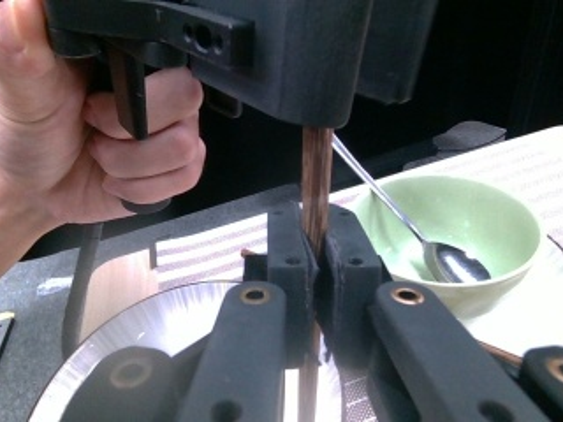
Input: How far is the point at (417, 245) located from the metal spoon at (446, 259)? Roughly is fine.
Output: 4 cm.
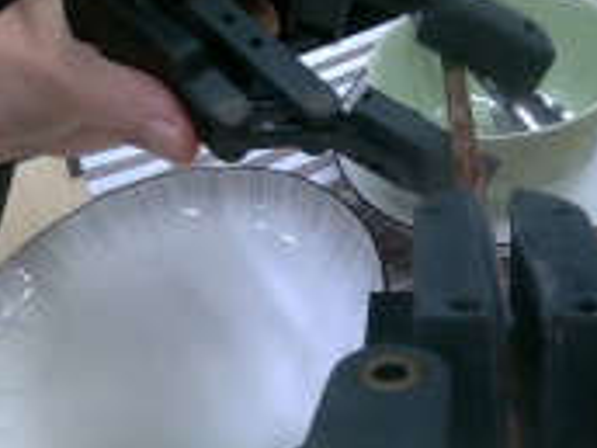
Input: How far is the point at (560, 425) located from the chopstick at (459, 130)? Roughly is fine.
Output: 13 cm.
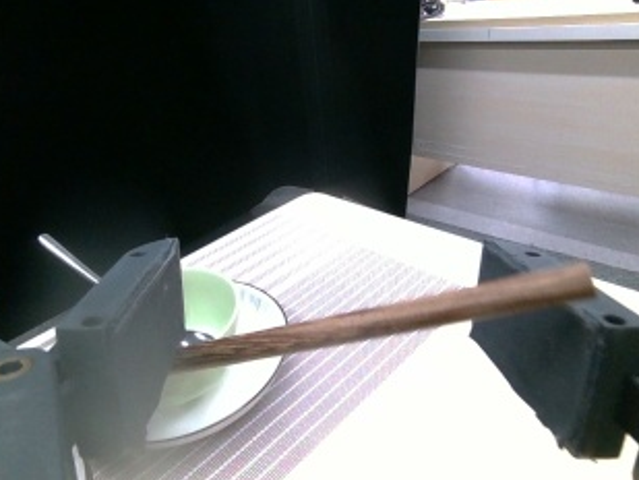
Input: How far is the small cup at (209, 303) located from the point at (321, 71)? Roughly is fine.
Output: 128 cm.
